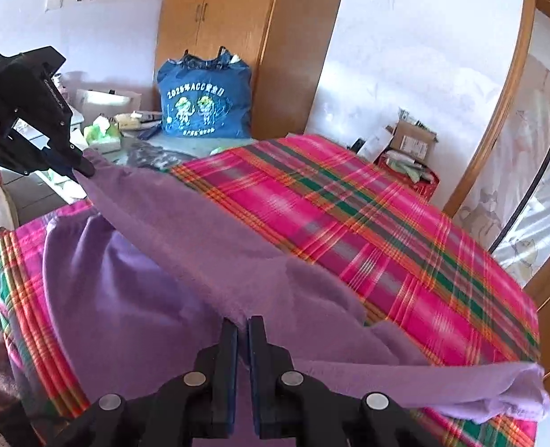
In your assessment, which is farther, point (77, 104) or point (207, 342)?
point (77, 104)

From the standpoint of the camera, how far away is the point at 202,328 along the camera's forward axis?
0.725ft

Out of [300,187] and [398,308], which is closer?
[398,308]

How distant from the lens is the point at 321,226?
0.394 m

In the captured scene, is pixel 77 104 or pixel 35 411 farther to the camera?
pixel 77 104

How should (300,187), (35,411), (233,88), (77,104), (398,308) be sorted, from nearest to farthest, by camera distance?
(35,411), (398,308), (300,187), (233,88), (77,104)

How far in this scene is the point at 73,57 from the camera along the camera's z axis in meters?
0.963

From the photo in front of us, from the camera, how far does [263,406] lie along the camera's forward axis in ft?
0.213

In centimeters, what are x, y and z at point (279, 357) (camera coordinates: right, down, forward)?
(0.2, 4.7, 8.8)

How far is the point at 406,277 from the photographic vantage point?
1.172ft

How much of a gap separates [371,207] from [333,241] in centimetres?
15.4

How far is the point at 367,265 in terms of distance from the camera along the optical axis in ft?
1.168

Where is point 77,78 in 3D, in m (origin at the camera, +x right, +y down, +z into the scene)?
(-1.038, -0.845, 1.061)

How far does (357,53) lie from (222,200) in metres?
1.375

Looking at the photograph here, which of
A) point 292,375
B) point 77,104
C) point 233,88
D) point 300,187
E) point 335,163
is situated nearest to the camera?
point 292,375

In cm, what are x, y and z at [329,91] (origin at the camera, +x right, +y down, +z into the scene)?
(33.2, -77.4, 146.3)

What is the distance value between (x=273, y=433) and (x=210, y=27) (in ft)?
4.753

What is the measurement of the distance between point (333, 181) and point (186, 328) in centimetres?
39.2

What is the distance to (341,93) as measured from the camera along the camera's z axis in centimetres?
142.3

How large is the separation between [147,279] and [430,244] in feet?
1.511

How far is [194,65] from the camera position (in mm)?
705

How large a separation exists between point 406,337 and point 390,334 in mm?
25

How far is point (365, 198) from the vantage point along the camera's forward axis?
19.88 inches
